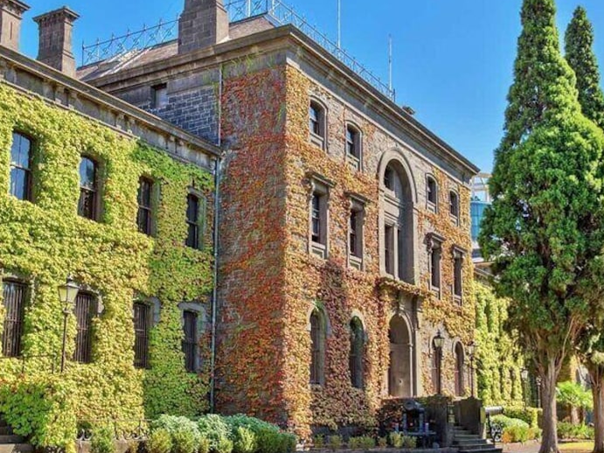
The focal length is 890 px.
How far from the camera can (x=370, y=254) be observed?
31.5m

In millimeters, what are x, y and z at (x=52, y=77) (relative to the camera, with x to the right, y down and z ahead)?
(-6293, -3752, 22474)

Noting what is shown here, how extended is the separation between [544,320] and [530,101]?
767 centimetres

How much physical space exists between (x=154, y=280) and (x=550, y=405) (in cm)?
1328

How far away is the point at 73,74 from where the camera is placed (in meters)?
32.1

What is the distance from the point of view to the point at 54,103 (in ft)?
74.7

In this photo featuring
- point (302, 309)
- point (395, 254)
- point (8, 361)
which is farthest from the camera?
point (395, 254)

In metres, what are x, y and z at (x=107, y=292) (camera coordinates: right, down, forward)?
(-5.10, 1.73, 23.37)

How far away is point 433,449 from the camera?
95.1ft

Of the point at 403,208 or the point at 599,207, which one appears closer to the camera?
the point at 599,207

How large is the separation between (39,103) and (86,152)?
6.33 ft

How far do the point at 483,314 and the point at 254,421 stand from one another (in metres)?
25.7

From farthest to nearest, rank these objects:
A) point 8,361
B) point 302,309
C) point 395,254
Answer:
point 395,254 > point 302,309 > point 8,361

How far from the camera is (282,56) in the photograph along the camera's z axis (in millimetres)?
27539

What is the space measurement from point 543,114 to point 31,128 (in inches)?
657

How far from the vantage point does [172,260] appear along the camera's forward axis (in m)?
25.9

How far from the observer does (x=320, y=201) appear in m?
29.1

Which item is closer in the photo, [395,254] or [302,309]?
[302,309]

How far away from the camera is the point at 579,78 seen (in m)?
34.0

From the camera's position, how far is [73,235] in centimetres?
2254

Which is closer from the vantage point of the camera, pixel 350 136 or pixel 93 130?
pixel 93 130

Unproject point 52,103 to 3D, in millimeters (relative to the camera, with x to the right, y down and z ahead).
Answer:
(-6337, -3124, 22712)

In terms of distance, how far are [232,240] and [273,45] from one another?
6181mm
